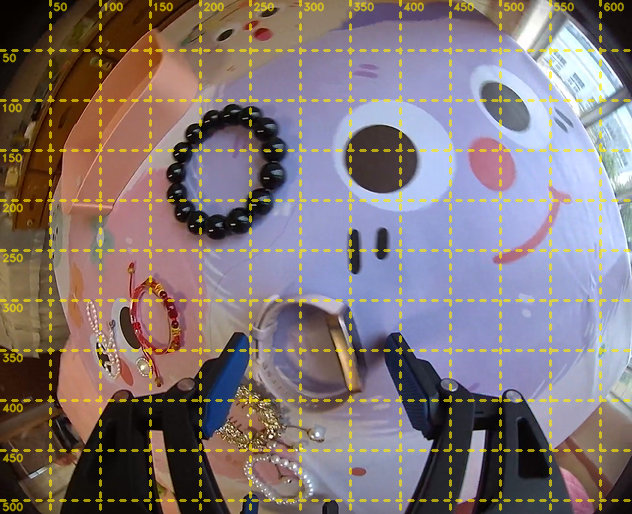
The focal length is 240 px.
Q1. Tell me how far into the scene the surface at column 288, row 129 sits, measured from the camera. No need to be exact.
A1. 5 in.

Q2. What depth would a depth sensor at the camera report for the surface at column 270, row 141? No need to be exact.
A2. 4 in.

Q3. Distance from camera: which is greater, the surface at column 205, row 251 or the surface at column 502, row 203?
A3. The surface at column 205, row 251.

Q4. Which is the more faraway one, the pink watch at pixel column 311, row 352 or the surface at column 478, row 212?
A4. The pink watch at pixel column 311, row 352.

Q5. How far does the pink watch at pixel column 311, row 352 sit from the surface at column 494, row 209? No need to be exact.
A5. 5 in.

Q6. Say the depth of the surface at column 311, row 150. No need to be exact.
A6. 5 in.

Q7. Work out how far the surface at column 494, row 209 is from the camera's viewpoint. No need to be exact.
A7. 4 in.

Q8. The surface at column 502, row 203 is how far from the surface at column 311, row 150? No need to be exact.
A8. 4 in.

